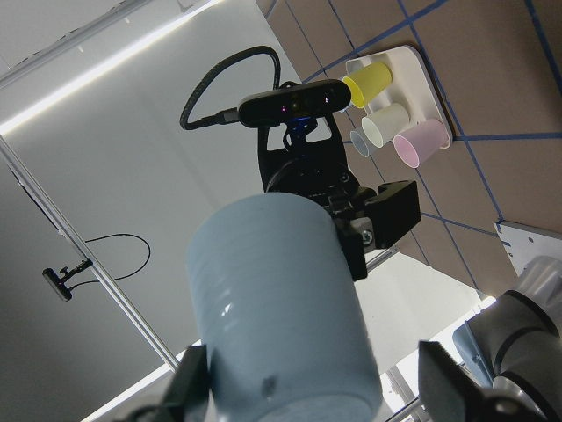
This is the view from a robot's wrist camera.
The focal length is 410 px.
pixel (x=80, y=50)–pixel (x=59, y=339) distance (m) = 1.350
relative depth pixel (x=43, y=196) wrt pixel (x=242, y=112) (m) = 0.943
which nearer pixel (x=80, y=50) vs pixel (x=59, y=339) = pixel (x=80, y=50)
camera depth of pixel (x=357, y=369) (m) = 0.138
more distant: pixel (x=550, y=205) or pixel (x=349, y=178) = pixel (x=550, y=205)
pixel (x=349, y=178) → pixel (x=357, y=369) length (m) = 0.178
